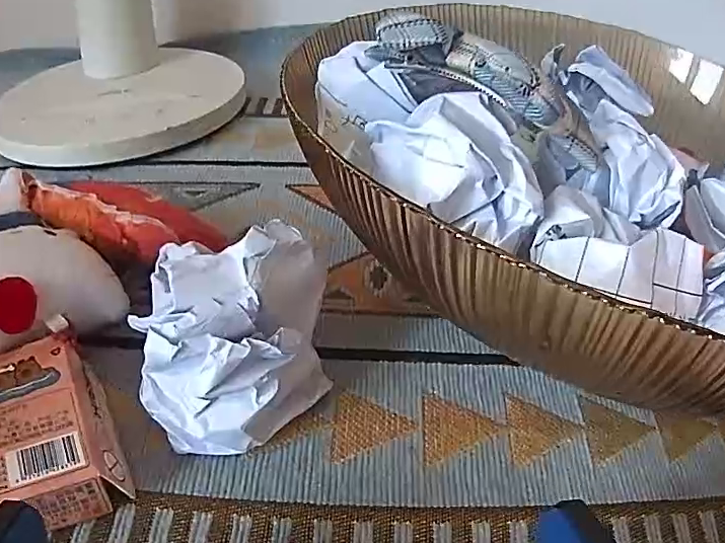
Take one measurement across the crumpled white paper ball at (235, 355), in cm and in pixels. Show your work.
True span ≈ 5.4 cm
Edge pixels: (220, 250), (249, 450)
Apparent span = √((249 - 220)² + (450 - 250)²) = 202 px
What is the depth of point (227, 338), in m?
0.158
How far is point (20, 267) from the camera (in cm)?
18.0
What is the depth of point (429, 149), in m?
0.151
